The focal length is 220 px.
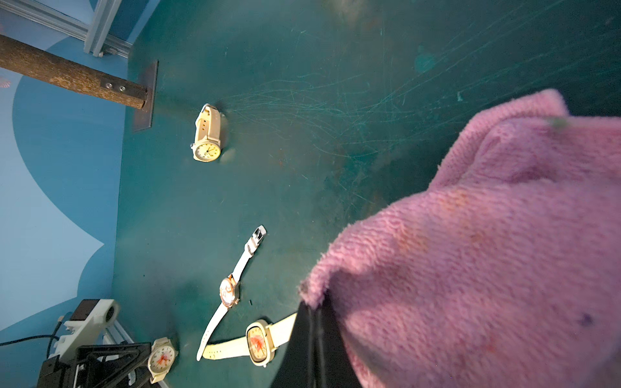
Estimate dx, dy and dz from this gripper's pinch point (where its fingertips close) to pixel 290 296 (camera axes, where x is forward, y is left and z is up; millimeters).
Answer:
(105, 19, -47)

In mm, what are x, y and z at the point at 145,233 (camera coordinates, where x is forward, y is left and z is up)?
(457, 347, -101)

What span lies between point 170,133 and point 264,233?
325 millimetres

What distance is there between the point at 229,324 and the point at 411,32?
0.318 meters

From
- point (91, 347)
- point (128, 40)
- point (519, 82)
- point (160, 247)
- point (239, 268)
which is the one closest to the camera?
point (519, 82)

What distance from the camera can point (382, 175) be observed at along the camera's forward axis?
0.516 ft

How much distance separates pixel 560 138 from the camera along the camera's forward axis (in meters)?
0.093

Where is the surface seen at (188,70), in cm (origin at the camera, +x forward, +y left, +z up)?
(39.5, 22.2, 19.0)

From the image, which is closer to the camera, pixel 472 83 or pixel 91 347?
pixel 472 83

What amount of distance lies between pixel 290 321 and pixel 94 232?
2.286 feet

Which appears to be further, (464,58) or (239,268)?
(239,268)

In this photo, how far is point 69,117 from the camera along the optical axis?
22.57 inches

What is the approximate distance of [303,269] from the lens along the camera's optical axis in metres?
0.194

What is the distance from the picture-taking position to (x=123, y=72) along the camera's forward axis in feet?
2.280

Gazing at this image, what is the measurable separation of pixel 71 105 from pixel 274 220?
2.412 feet

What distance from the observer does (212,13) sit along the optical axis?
355 mm

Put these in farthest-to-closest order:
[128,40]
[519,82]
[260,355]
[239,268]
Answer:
[128,40] → [239,268] → [260,355] → [519,82]

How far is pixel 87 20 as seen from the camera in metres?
0.605

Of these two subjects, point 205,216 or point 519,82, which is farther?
point 205,216

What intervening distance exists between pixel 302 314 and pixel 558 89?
0.514 feet

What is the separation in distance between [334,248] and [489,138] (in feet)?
0.295

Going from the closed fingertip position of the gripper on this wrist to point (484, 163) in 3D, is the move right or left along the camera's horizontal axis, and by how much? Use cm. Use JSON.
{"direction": "right", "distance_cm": 8.0}

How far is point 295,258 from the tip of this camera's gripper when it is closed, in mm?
107

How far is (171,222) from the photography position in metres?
0.379

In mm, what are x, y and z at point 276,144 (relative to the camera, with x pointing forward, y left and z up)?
(231, 36, 38)

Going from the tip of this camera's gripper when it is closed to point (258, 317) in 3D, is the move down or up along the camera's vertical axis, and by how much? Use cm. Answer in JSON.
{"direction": "down", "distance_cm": 7.9}

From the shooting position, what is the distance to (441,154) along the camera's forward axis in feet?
0.446
